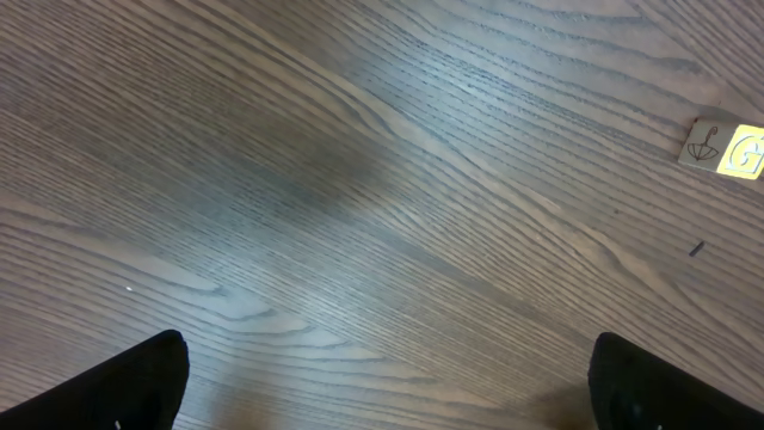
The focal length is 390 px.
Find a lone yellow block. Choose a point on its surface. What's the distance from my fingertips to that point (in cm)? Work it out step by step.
Where the fingertips would meet: pixel (379, 353), depth ≈ 9.5 cm
Lone yellow block: pixel (728, 148), depth ≈ 22.9 cm
Forward = object depth - fingertip depth = 22.9 - 9.5 = 13.4 cm
Right of the fingertips ≈ 20.8 cm
Down from the fingertips ≈ -7.4 cm
Distance = √(forward² + right² + down²) = √(13.4² + 20.8² + (-7.4)²) = 25.8 cm
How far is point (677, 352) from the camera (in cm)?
32.4
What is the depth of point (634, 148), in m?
0.26
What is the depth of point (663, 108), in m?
0.25
